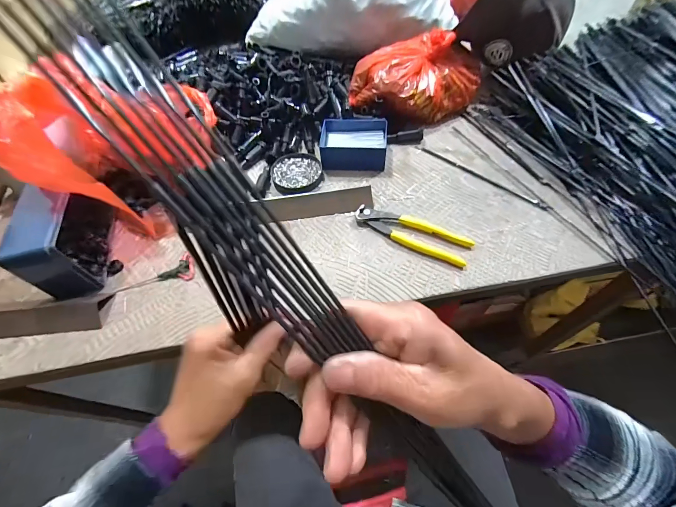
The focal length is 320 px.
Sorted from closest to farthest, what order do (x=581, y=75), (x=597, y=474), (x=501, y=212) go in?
(x=597, y=474), (x=501, y=212), (x=581, y=75)

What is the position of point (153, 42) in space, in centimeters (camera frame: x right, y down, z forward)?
(-44.9, -51.6, 77.2)

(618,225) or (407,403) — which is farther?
(618,225)

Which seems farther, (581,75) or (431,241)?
(581,75)

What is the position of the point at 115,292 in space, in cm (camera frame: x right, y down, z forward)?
(-30.1, 5.3, 42.9)

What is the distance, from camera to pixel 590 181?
482 millimetres

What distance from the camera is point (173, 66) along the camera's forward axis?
2.351 feet

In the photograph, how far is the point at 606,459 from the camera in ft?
0.69

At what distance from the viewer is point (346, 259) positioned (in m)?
0.44

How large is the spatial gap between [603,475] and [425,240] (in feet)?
0.97

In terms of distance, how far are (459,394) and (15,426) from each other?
1.61 m

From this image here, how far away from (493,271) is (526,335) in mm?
749

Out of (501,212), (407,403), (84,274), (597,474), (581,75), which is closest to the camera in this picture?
(407,403)

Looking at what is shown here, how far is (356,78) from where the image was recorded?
583 mm

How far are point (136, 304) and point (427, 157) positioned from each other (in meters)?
0.51

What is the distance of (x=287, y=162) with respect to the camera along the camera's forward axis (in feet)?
1.81

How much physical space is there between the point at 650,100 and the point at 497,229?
0.32m

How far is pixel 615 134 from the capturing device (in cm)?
48.0

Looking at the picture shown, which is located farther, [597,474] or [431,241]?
[431,241]

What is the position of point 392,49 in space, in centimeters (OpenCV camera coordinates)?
(10.5, -38.8, 59.9)

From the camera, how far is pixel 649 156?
451 millimetres

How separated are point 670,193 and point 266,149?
60.1 centimetres

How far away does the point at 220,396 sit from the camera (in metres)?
0.23
